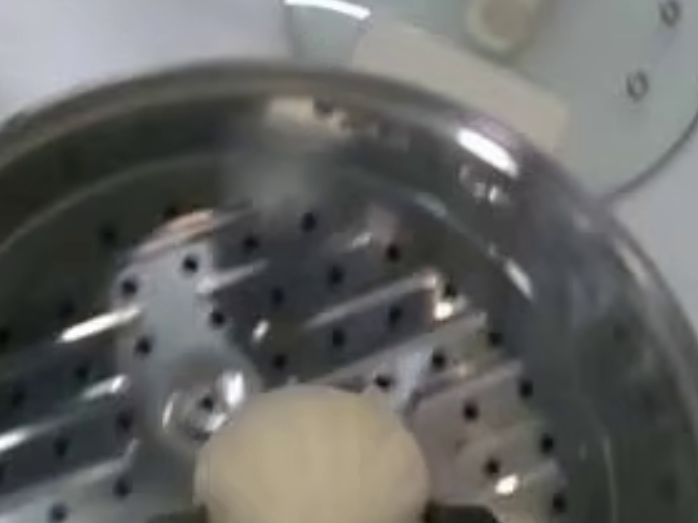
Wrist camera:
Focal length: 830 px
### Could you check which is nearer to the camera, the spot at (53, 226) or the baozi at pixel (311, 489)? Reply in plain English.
It looks like the baozi at pixel (311, 489) is nearer.

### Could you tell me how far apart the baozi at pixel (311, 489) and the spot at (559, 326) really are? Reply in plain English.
That's roughly 13.9 cm.

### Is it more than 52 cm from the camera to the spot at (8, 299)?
no

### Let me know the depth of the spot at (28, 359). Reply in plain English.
Approximately 30.2 cm.

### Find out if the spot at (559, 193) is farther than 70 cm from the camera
no

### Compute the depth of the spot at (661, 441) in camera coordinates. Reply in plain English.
It's 28.5 cm away.

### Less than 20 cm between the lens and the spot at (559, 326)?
no

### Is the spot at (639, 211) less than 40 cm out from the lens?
no

